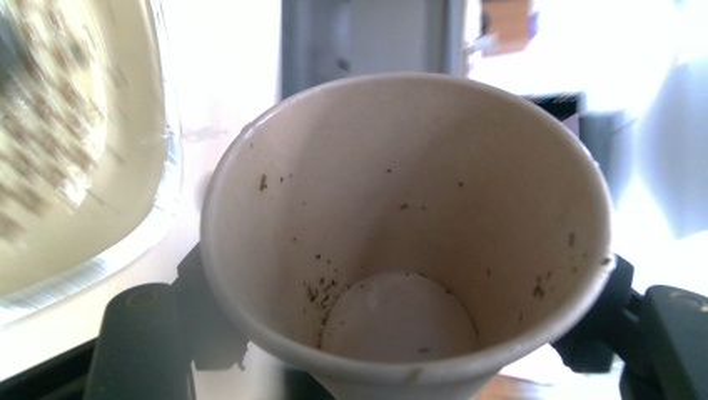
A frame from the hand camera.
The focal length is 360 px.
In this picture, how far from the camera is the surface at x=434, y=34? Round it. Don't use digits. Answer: One hundred forty-eight centimetres.
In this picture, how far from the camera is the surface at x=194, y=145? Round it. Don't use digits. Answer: Thirty-two centimetres.
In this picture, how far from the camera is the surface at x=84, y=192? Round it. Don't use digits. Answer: Fourteen centimetres.
